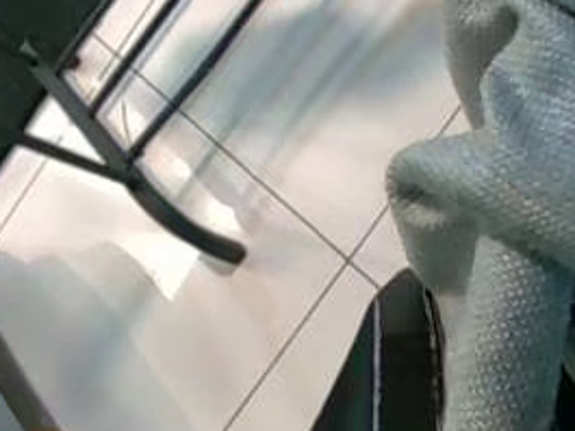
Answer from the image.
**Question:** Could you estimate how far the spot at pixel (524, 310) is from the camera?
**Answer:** 2.7 inches

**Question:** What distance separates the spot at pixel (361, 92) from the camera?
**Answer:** 40.9 inches

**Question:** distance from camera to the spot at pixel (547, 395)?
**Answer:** 2.7 inches

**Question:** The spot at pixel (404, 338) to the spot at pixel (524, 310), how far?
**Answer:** 0.7 inches

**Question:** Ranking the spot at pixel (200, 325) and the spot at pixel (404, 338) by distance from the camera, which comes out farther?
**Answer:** the spot at pixel (200, 325)

